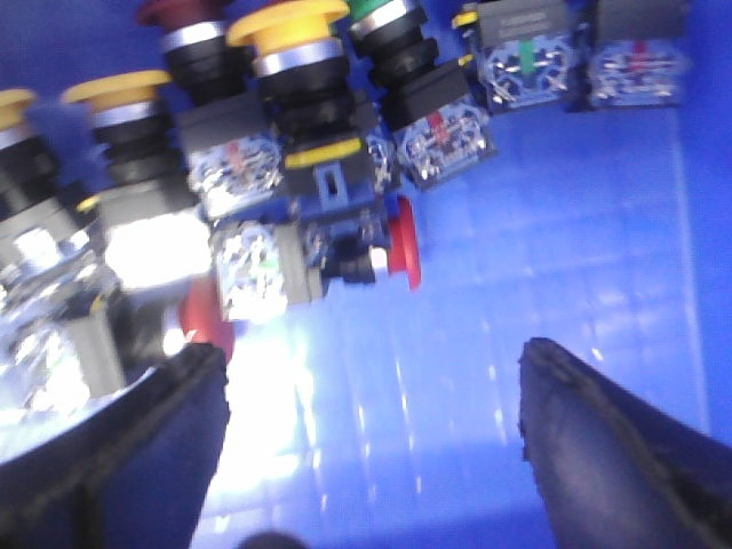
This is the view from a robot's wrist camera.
dist the spot at (185,201) to the spot at (81,515) in centimeters? Just the number.
=> 14.4
Need depth of the spot at (706,292) from the camera. Use centimeters. Just the number.
=> 23.1
If you measured from the camera, would the spot at (81,515) or the spot at (506,485) be closer?
=> spot at (81,515)
